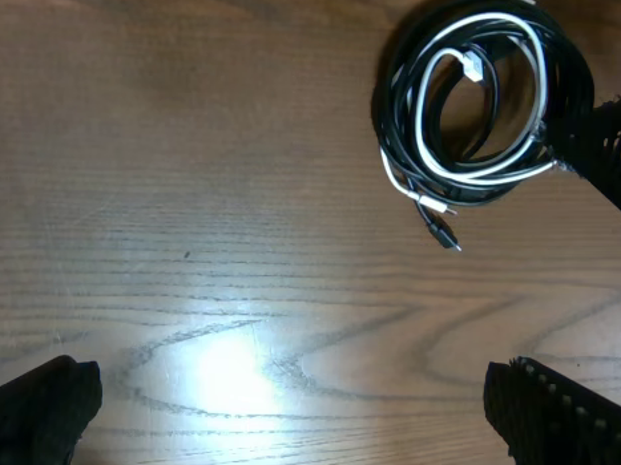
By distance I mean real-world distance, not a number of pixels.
Q1. How far from point <8, 255> is point <370, 437>? A rough figure will do. Reply in plain English.
A1. A string stretched from point <370, 437> to point <8, 255> would measure 0.27 m.

Q2. How far is it from point <270, 209> over to point <245, 47>? A rough figure will do. Reply in plain English.
A2. From point <270, 209> to point <245, 47> it is 0.09 m.

Q3. Camera-to-point <8, 255> range? A rough figure will do. Reply in plain English.
A3. The depth of point <8, 255> is 0.23 m.

Q4. Depth estimate for point <130, 250>, please. A rough figure will do. Reply in plain English.
A4. In this image, the depth of point <130, 250> is roughly 0.25 m.

Q5. how far is it point <130, 250> to point <516, 101>
A rough figure will do. Reply in plain English.
A5. A straight line from point <130, 250> to point <516, 101> would be 0.26 m long.

Q6. what depth is point <516, 101> at
A rough figure will do. Reply in plain English.
A6. The distance from the camera to point <516, 101> is 0.29 m.

Q7. distance camera point <270, 209>
A rough figure will do. Reply in plain English.
A7. By my estimate, point <270, 209> is 0.26 m from the camera.

